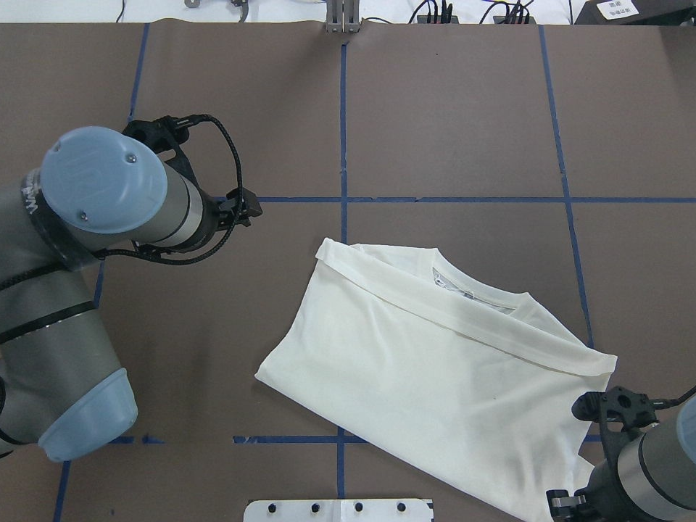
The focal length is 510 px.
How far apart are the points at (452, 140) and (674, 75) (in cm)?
47.8
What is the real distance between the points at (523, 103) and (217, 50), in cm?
61.6
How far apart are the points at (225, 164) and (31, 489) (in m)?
0.588
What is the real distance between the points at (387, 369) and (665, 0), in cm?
105.1
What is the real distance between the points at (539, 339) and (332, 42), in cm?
69.5
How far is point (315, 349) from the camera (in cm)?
77.2
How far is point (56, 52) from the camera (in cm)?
101.1
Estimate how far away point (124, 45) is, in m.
1.020
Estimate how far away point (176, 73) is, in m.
0.989
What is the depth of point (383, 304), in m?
0.818
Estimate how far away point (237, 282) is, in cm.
84.6
